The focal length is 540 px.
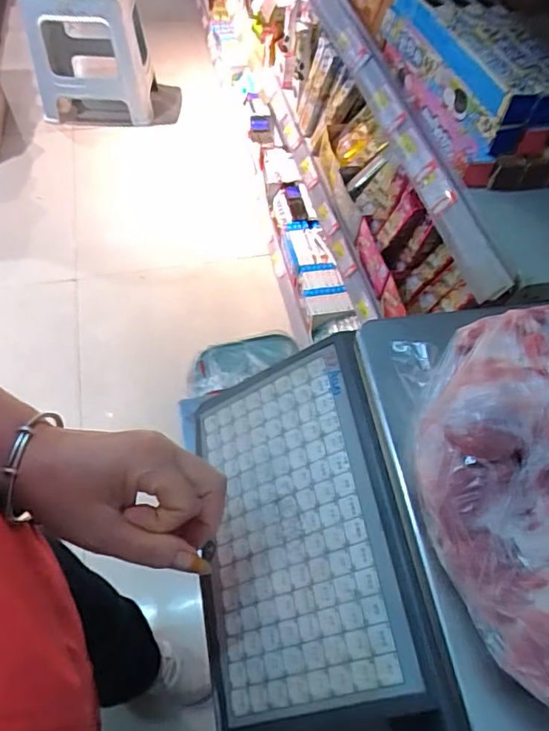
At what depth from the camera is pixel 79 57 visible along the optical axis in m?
2.118

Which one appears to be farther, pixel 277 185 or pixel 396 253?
pixel 277 185

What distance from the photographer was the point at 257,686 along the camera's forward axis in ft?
1.245

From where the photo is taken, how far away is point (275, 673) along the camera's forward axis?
374mm

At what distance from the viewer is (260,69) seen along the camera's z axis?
1.665 m

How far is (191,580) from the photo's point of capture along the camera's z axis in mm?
1111

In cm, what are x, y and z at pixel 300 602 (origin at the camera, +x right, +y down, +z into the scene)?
(1.8, 16.7, 38.2)

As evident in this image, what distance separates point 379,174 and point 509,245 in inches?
20.76

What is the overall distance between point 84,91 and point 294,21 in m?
1.126

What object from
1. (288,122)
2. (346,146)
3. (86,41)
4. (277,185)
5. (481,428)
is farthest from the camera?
(86,41)

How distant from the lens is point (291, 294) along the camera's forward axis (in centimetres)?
153.2

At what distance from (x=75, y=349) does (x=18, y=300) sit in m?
0.227

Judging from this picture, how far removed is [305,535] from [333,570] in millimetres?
34

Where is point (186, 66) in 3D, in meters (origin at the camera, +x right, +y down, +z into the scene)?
(-0.388, -1.314, 2.349)

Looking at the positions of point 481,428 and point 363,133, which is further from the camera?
point 363,133

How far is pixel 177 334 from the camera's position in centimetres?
171.7

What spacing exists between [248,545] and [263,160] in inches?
57.76

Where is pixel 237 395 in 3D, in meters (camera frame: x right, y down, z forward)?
(-0.034, 0.027, 0.491)

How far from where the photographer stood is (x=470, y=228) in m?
0.608

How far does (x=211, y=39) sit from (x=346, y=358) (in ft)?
6.981

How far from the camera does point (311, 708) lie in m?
0.351

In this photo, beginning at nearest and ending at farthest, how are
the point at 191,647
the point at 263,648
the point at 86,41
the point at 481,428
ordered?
the point at 481,428, the point at 263,648, the point at 191,647, the point at 86,41

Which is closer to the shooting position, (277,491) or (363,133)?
(277,491)
